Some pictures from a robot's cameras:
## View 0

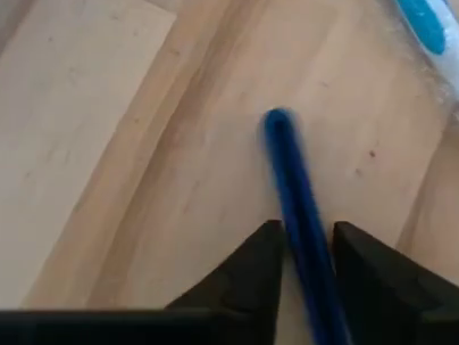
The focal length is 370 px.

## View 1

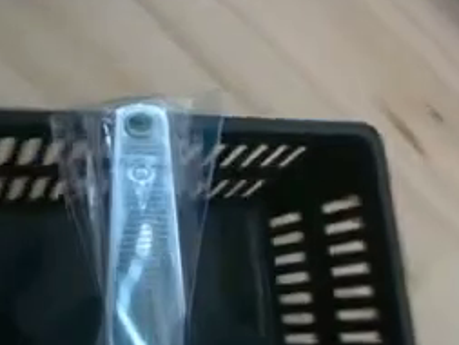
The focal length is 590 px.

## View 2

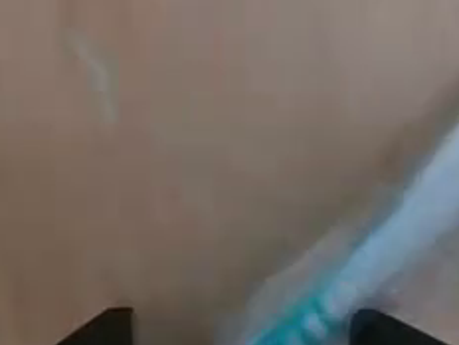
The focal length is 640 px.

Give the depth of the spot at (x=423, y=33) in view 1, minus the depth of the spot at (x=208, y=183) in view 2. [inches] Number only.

7

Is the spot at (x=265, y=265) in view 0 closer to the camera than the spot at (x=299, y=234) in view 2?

yes

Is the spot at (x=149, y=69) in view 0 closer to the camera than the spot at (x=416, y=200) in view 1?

yes

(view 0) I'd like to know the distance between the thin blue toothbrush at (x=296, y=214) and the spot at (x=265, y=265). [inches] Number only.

1

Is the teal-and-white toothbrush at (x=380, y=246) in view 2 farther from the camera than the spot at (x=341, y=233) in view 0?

yes

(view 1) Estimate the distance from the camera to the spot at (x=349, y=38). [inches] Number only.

11

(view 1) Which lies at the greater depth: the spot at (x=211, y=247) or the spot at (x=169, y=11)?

spot at (x=169, y=11)

